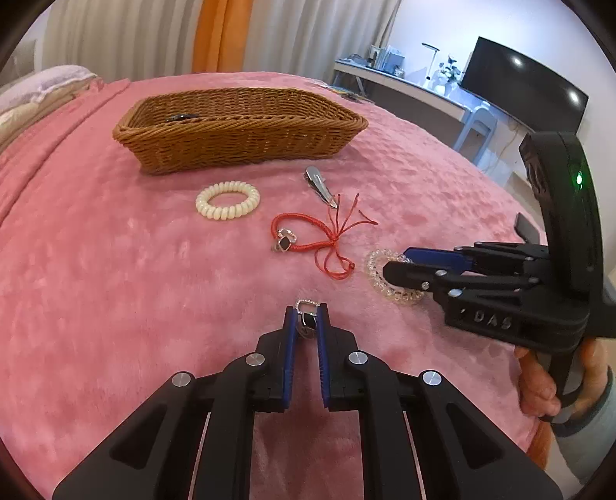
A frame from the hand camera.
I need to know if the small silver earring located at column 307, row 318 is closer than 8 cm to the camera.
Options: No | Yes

No

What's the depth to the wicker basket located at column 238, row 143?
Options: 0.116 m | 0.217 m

0.217 m

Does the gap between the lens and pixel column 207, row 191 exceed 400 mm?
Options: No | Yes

No

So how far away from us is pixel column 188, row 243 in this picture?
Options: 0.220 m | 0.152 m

0.152 m

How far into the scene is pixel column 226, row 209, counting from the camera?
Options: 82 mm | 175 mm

175 mm

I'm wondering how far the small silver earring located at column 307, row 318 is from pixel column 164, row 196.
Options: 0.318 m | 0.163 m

0.163 m

